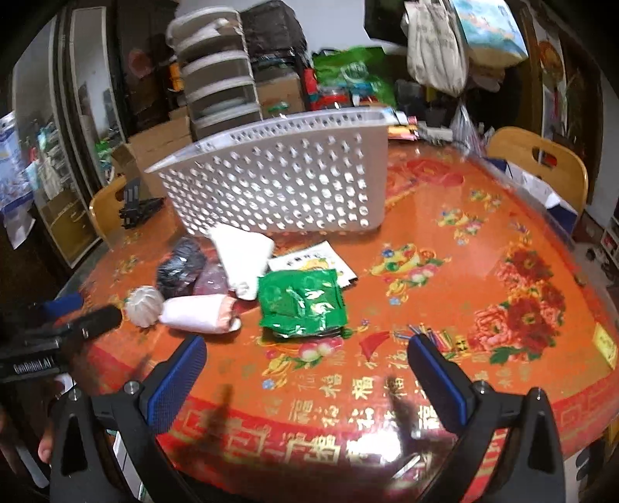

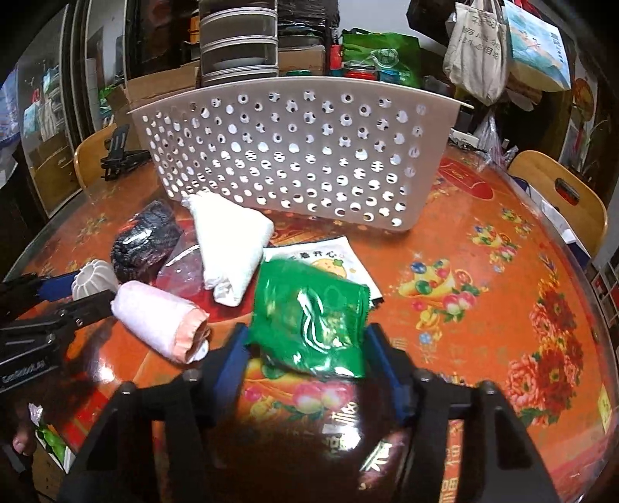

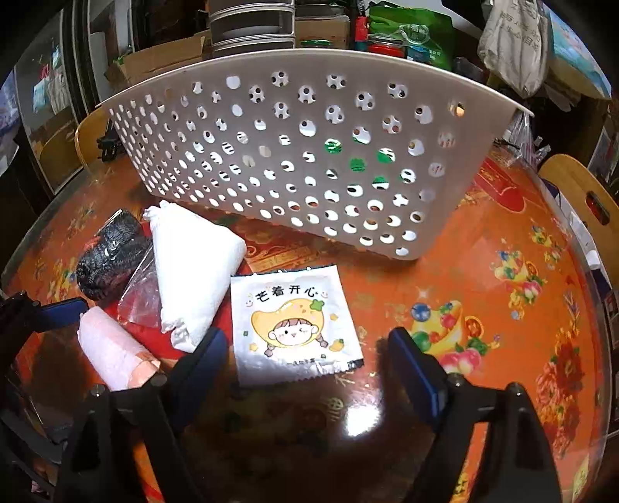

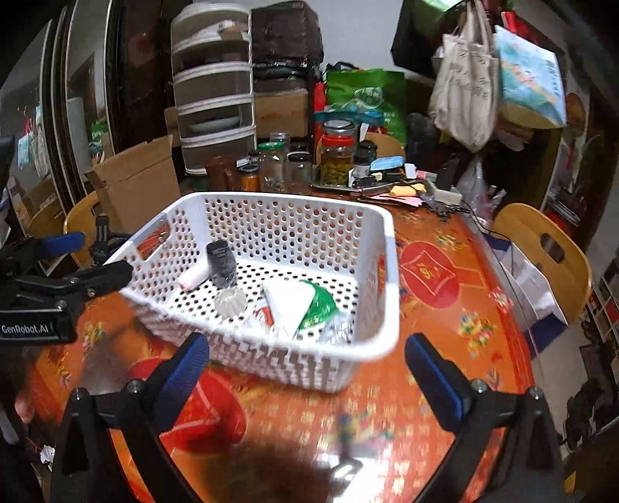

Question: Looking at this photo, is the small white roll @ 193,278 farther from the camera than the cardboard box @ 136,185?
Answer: No

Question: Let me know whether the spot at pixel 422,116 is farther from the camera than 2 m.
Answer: No

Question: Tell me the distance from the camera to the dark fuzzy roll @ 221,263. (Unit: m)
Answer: It's 0.31 m away.

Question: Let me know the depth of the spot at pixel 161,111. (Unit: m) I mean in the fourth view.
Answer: 0.88 m from the camera.

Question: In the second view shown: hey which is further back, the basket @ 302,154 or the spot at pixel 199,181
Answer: The spot at pixel 199,181 sits farther back.

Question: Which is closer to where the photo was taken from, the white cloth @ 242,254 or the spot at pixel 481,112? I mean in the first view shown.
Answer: The white cloth @ 242,254 is in front.

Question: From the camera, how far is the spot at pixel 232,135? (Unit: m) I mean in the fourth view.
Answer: Estimated at 0.56 m.

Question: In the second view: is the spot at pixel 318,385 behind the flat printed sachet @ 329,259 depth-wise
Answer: No

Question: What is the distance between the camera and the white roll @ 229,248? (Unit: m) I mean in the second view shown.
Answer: That's 0.15 m.

